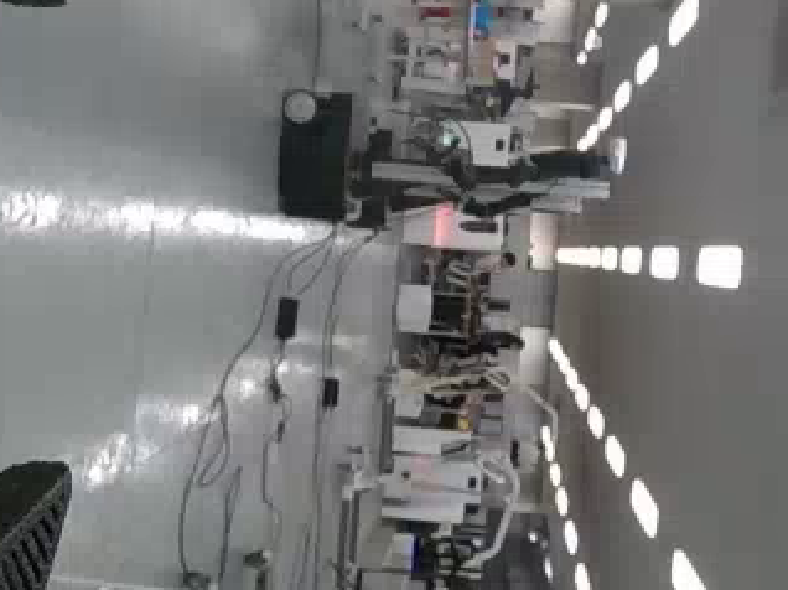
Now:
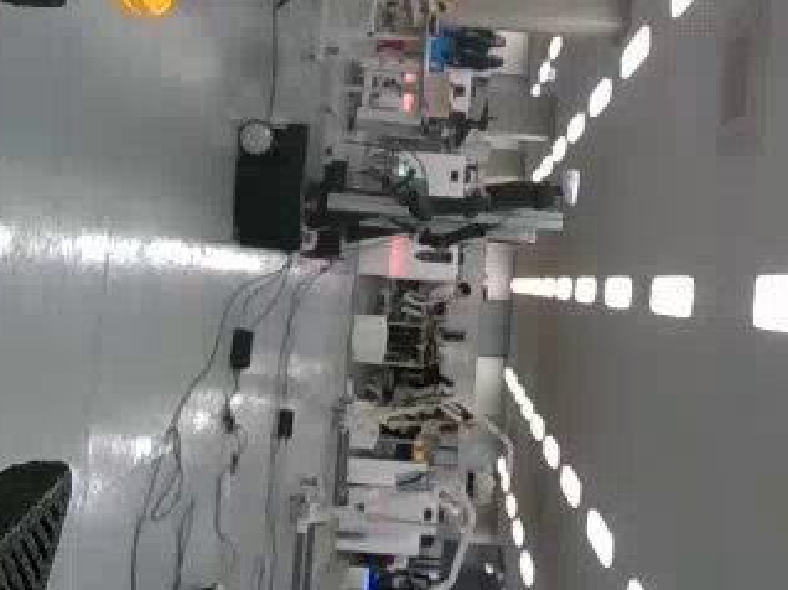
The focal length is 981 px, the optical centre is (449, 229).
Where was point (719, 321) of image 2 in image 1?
[768, 291]
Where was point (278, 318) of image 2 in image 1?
[323, 287]
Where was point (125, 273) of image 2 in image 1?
[170, 243]
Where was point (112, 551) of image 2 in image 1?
[161, 517]
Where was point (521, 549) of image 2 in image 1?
[565, 518]
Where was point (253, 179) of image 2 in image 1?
[297, 149]
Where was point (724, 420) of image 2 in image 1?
[772, 392]
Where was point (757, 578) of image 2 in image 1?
out of view
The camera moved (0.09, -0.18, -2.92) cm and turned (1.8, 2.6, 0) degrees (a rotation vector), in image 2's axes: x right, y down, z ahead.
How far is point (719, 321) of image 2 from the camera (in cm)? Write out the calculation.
In image 1: (768, 291)
Lens distortion: small
Without the rotation = (768, 291) rotated by (-1.8, -2.6, 0) degrees = (720, 321)
Parallax in x = 720 − 719 = 1 px, too small to triangulate
Depth by eye ≈ 585.1 cm
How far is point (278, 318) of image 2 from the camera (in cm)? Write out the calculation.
In image 1: (323, 287)
Lens distortion: small
Without the rotation = (323, 287) rotated by (-1.8, -2.6, 0) degrees = (277, 319)
Parallax in x = 277 − 278 = -1 px, too small to triangulate
Depth by eye ≈ 582.5 cm
